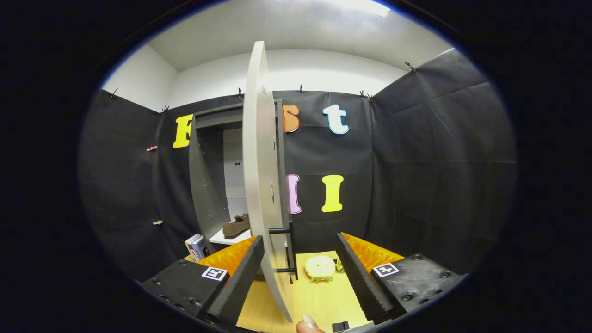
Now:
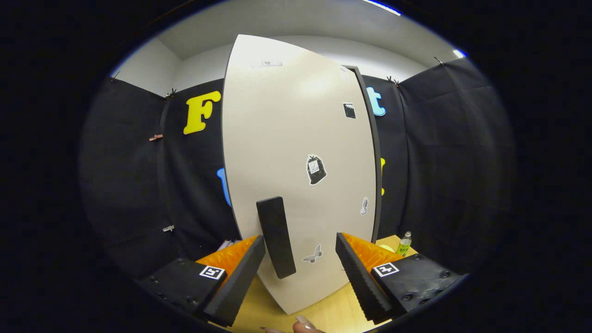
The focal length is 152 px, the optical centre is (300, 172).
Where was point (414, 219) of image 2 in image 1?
[376, 236]
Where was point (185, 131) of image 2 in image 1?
[174, 145]
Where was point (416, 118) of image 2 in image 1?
[383, 134]
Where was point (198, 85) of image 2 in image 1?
[185, 105]
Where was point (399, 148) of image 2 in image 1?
[361, 165]
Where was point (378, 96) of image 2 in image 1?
[343, 113]
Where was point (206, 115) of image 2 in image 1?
[189, 134]
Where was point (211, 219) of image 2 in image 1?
[191, 218]
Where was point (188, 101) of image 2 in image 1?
[177, 120]
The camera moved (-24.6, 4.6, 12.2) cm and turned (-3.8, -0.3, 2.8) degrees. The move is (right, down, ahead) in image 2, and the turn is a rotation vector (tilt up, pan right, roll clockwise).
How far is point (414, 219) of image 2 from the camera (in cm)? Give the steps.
Same point in image 1: (376, 236)
Lens distortion: too large to triangulate
Depth by eye ~ 83.0 cm
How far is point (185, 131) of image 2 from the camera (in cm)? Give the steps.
Same point in image 1: (174, 145)
Lens distortion: too large to triangulate
Depth by eye ~ 70.4 cm
